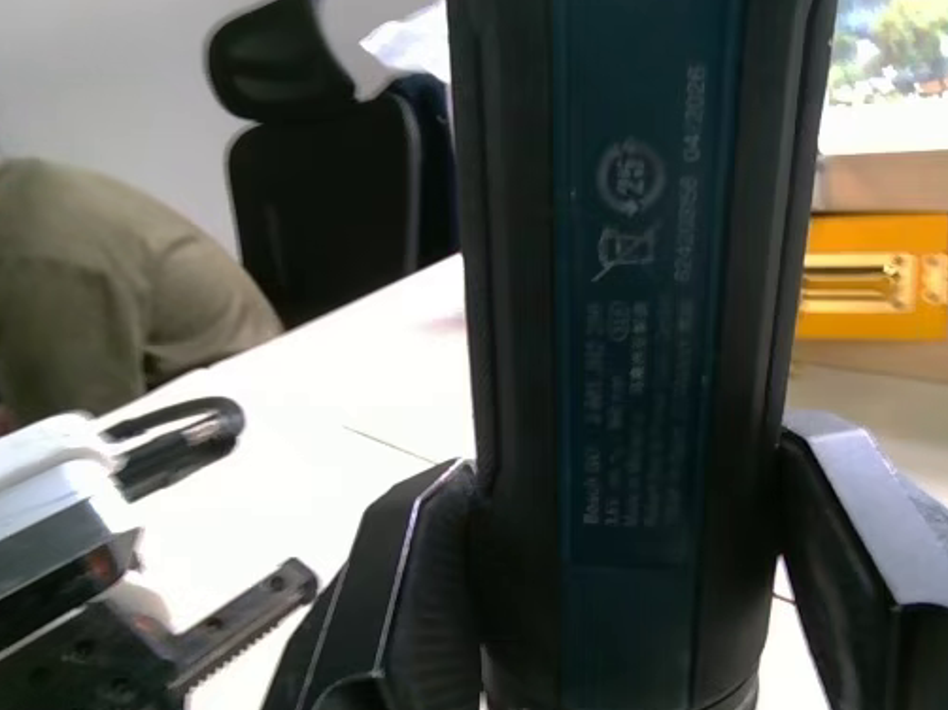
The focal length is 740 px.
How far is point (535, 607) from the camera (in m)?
0.082
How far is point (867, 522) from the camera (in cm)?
6.6
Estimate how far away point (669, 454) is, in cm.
7.3
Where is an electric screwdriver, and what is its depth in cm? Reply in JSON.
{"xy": [639, 116], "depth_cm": 6.2}
